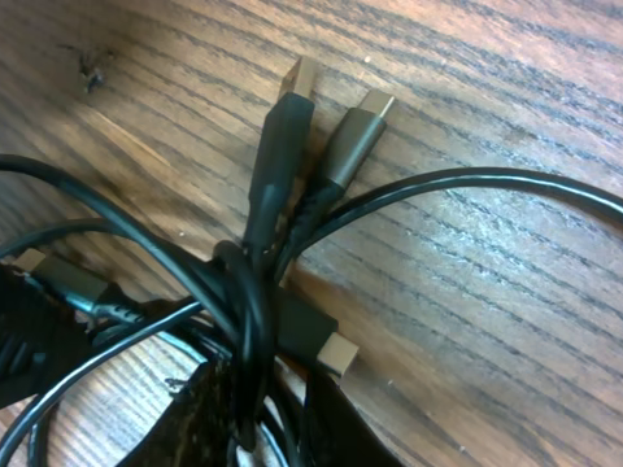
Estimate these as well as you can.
Question: Taking depth into account, what's the distance between the surface at column 257, row 136 and the surface at column 387, row 323?
1. 6.2 centimeters 2. 11.1 centimeters
Answer: 1

Question: Estimate the camera's range to the surface at column 204, row 69.
1. 11.9 centimeters 2. 50.4 centimeters 3. 24.5 centimeters 4. 5.8 centimeters
Answer: 1

Question: So is the surface at column 144, row 265 further from the camera than 20 centimeters, would you say?
1. No 2. Yes
Answer: 1

Question: Distance of the surface at column 9, row 222 from the lens?
1. 7.4 centimeters 2. 2.4 centimeters 3. 4.2 centimeters 4. 12.9 centimeters
Answer: 4

Question: Camera-to-surface at column 387, row 323 range?
1. 11.4 centimeters 2. 20.5 centimeters 3. 6.4 centimeters
Answer: 1

Question: How far does the camera sit from the surface at column 277, row 367?
1. 11.3 centimeters 2. 18.2 centimeters
Answer: 1

Question: how far away is the surface at column 9, row 222 from the surface at column 204, row 69
1. 26.4 centimeters 2. 14.7 centimeters 3. 47.4 centimeters 4. 8.2 centimeters
Answer: 4

Question: Tell me the distance from the viewpoint to the surface at column 257, row 136.
1. 11.7 centimeters 2. 22.5 centimeters
Answer: 1

